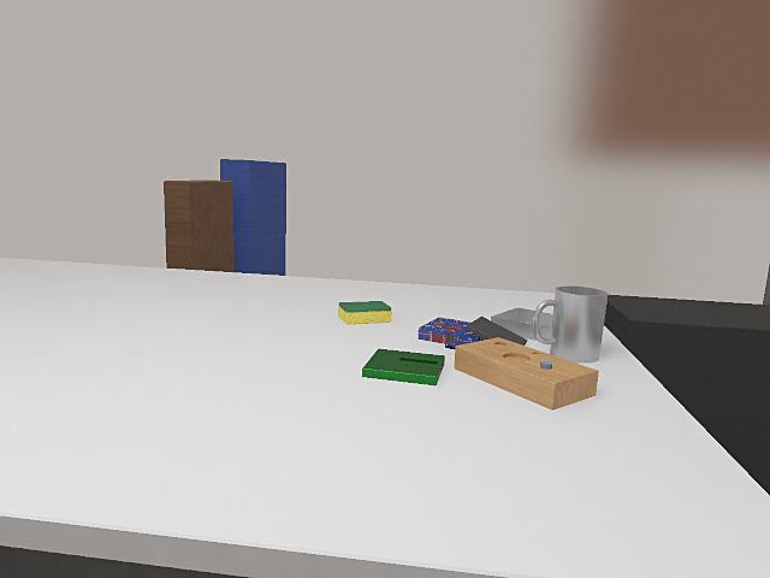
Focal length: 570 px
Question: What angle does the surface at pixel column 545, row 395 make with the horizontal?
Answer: roughly 90°

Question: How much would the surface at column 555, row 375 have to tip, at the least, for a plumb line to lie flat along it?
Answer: roughly 89°

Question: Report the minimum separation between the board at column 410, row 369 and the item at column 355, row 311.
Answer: roughly 182 millimeters

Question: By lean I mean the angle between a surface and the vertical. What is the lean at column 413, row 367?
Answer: roughly 89°

